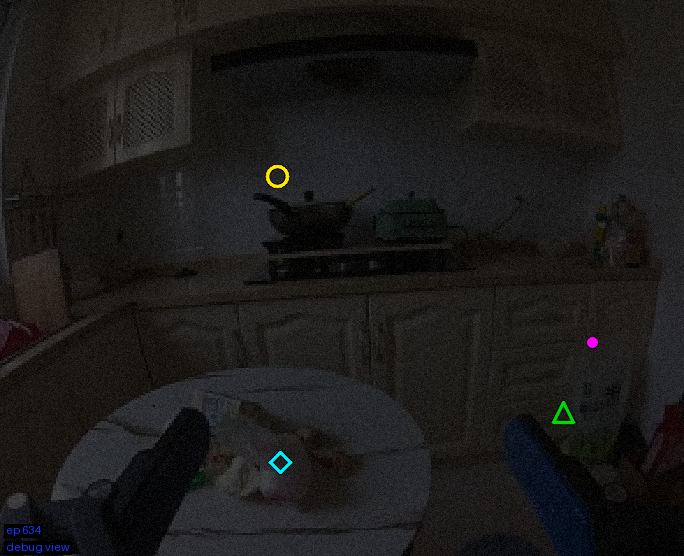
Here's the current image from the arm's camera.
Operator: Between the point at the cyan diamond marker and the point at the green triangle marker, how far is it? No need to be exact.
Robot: 1.4 m
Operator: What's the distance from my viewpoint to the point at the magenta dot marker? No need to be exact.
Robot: 1.2 m
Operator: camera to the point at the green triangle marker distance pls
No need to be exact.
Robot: 1.3 m
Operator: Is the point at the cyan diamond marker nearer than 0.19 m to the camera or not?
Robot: no
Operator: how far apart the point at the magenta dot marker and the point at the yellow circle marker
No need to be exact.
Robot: 1.6 m
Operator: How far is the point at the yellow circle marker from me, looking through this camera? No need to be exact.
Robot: 1.7 m
